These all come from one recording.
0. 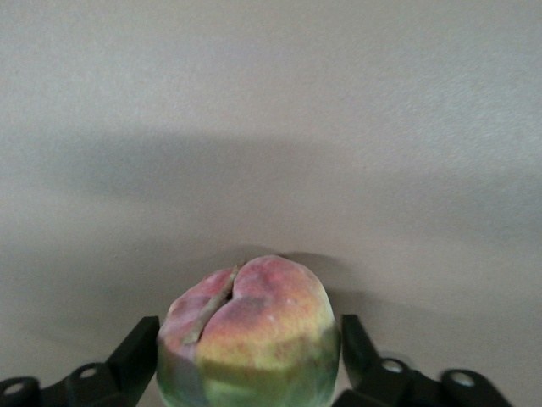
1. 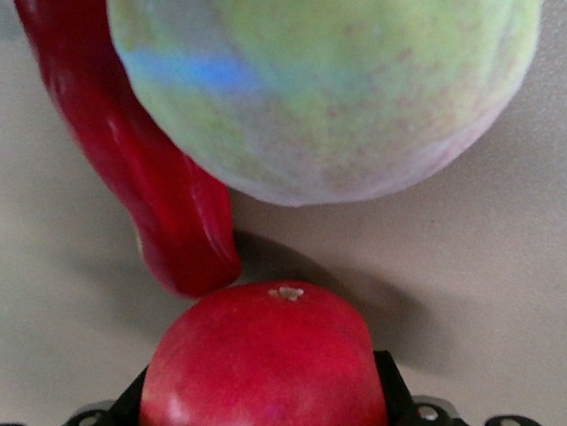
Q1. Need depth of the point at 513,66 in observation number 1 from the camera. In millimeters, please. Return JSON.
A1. {"answer_mm": 61}

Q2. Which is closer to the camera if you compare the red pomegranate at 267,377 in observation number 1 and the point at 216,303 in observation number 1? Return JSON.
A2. {"answer": "red pomegranate at 267,377 in observation number 1"}

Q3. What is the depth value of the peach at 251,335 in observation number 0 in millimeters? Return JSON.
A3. {"answer_mm": 117}

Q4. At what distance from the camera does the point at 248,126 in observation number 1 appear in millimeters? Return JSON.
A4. {"answer_mm": 65}

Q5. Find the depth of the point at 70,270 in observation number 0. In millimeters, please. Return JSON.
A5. {"answer_mm": 191}

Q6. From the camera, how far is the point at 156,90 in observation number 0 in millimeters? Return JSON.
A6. {"answer_mm": 163}

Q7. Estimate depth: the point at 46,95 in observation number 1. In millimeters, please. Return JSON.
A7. {"answer_mm": 158}

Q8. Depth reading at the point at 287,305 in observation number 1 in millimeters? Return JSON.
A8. {"answer_mm": 120}

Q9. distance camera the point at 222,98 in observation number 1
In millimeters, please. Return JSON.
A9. {"answer_mm": 63}

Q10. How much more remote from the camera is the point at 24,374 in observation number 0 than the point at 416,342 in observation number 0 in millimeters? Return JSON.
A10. {"answer_mm": 45}

